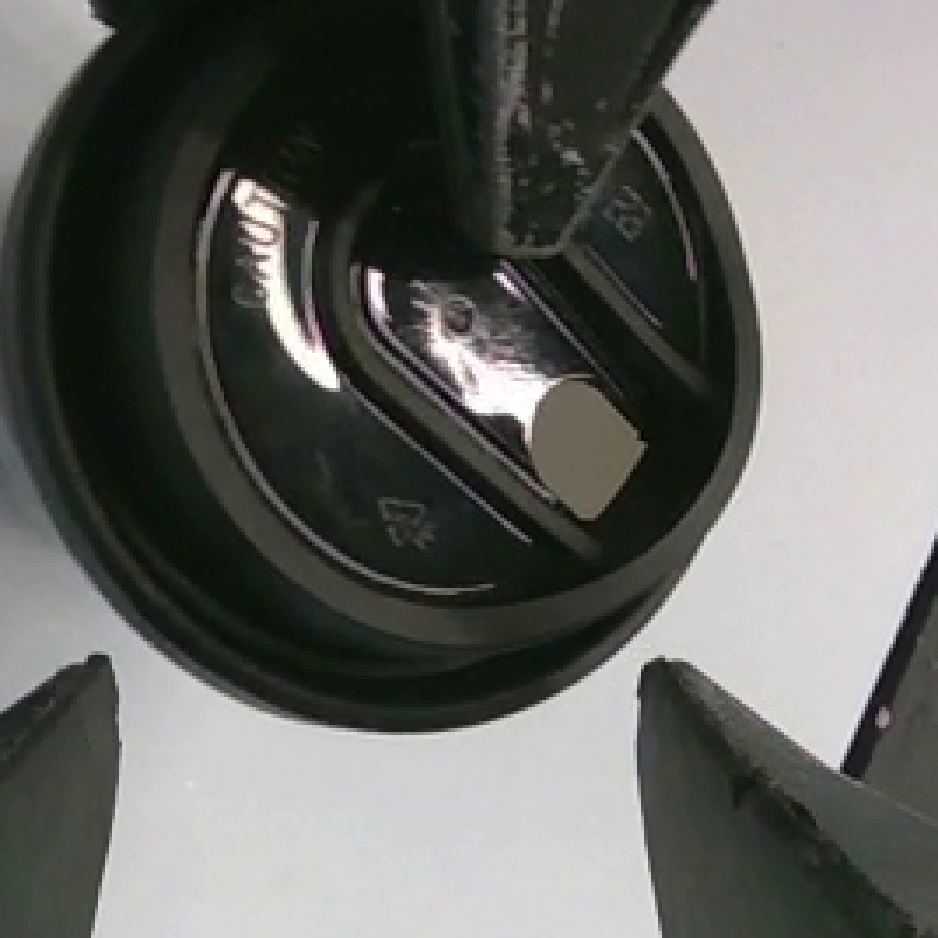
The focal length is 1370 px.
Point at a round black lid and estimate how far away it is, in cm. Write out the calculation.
Position in the image: (390, 474)
Edges: (45, 133), (690, 554)
Span in pixels = sqrt((690 - 45)**2 + (554 - 133)**2) = 770 px
Real span ~ 8.1 cm
Distance from the camera = focal length * real span / span in pixels = 1370 * 8.1 / 770 = 14.4 cm
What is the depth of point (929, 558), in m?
0.34
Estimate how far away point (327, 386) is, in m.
0.14
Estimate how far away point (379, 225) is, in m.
0.14
